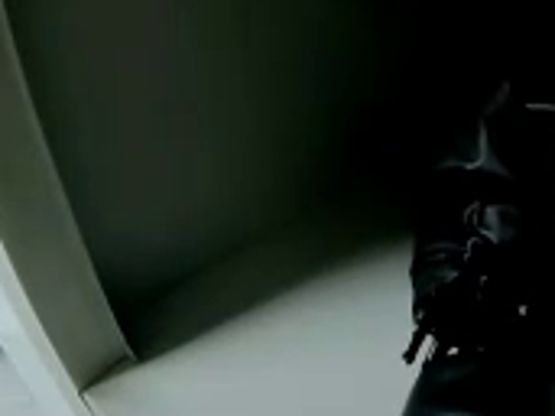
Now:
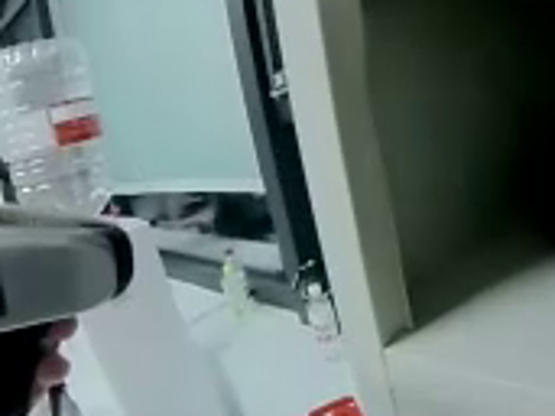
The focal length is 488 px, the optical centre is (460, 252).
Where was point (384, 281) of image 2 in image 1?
[62, 292]
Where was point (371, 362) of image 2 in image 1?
[74, 404]
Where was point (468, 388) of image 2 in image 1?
out of view
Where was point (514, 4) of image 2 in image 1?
out of view
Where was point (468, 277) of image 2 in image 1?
[268, 270]
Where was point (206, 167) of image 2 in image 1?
hidden
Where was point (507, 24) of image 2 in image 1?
out of view
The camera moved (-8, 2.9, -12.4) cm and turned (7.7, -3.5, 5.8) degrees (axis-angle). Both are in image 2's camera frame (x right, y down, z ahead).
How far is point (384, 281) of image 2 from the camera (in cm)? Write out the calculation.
In image 1: (62, 292)
Lens distortion: too large to triangulate
Estimated depth ~ 26.6 cm
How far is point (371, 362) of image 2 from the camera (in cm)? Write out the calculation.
In image 1: (74, 404)
Lens distortion: too large to triangulate
Estimated depth ~ 28.3 cm
